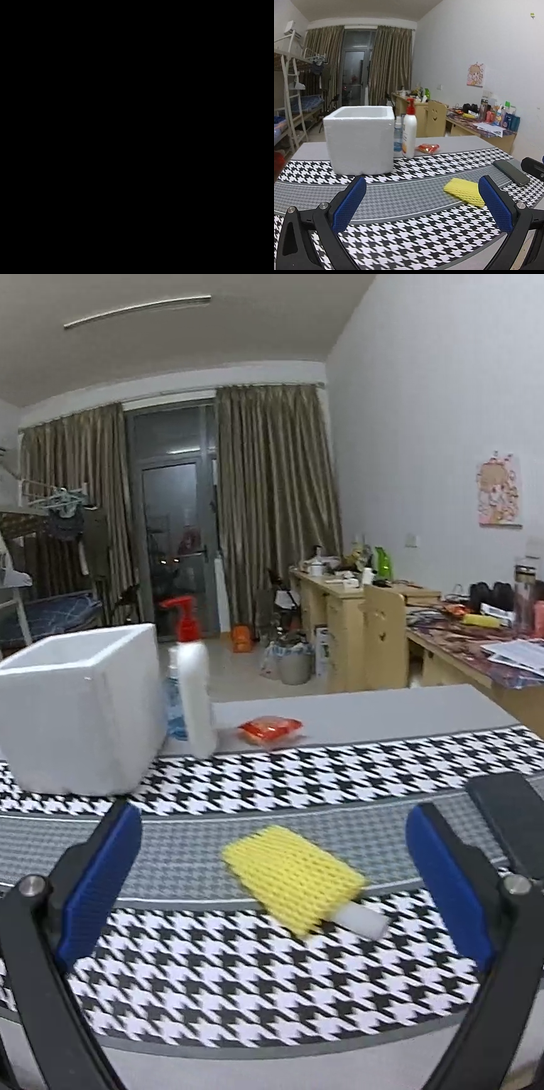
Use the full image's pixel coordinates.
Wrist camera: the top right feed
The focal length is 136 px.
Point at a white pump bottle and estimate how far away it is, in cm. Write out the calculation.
Location: (409, 133)
Opposite edges: (408, 158), (411, 98)
Apparent span = √((411 − 408)² + (158 − 98)²) = 60 px
True span ≈ 19.4 cm
Distance = focal length × true span ÷ apparent span = 136 × 19.4 ÷ 60 = 44.0 cm
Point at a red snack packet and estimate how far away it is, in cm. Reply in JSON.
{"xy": [428, 147], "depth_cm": 49.8}
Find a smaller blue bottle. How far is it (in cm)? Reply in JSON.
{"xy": [398, 135], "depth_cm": 47.2}
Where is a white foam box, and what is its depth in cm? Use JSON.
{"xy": [359, 137], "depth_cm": 29.0}
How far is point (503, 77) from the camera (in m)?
1.13
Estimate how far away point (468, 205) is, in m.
0.27
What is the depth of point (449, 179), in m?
0.36
